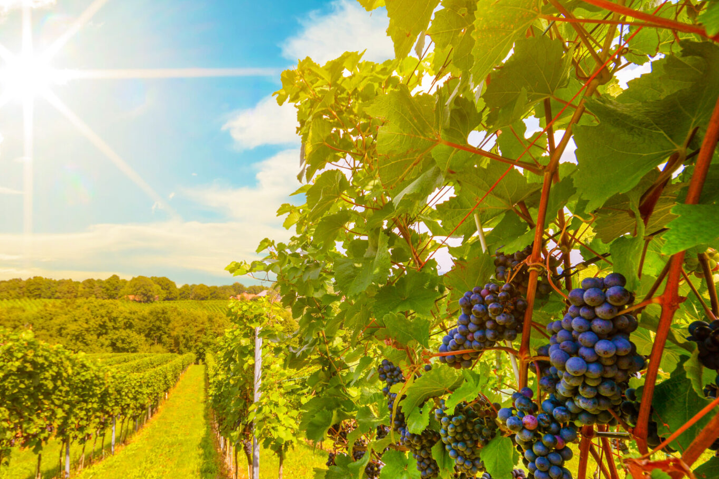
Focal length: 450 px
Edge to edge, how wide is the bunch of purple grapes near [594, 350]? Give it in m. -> Just about 0.108 m.
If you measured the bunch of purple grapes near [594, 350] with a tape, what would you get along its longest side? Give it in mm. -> I'd say 165 mm.
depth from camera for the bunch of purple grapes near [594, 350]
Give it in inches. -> Around 19.2 in.
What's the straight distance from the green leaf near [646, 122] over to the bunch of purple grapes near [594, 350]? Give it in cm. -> About 25.0 cm, straight-line.
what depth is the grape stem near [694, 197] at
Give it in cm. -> It's 45.3 cm away.
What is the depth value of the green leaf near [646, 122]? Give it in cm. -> It's about 47.7 cm away.
